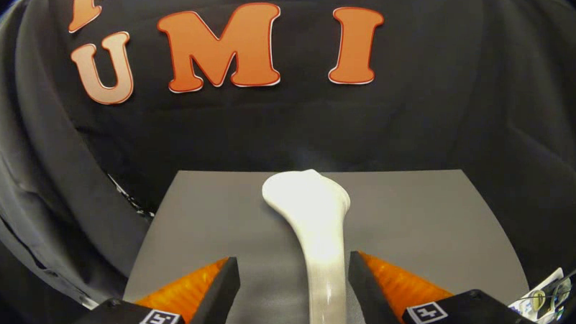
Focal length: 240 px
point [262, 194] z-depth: 33.0 centimeters
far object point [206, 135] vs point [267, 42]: Point [206, 135]
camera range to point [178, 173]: 37.5 centimeters
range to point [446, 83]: 83.0 centimeters
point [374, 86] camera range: 83.9 centimeters
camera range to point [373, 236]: 26.7 centimeters
